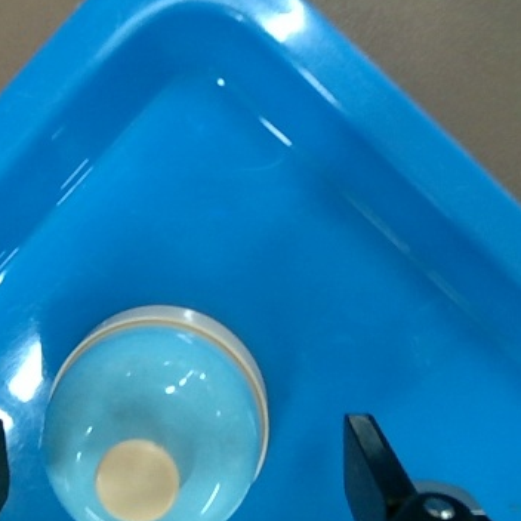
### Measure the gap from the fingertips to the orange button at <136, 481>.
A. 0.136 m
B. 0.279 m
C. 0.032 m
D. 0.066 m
C

